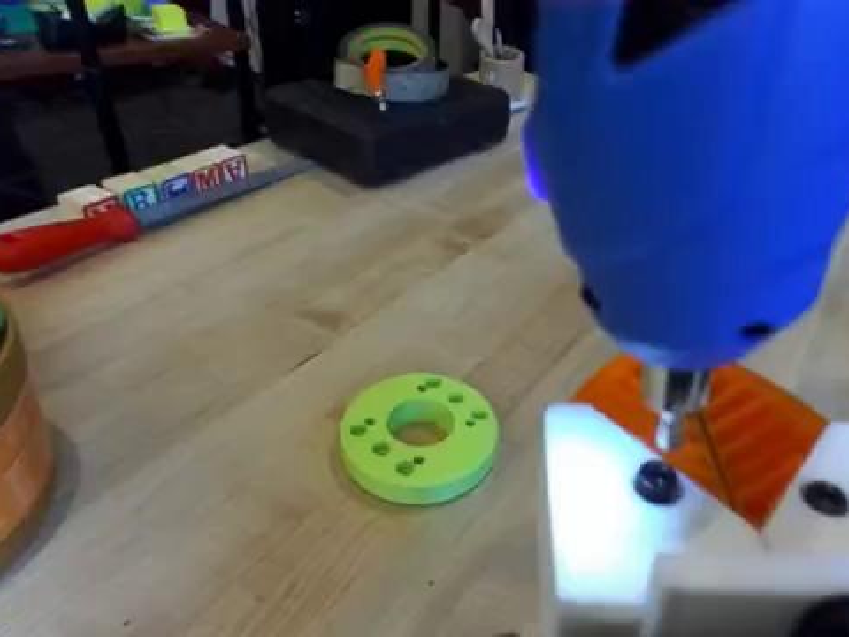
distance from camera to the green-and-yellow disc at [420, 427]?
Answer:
381mm.
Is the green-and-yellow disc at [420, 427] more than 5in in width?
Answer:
No.
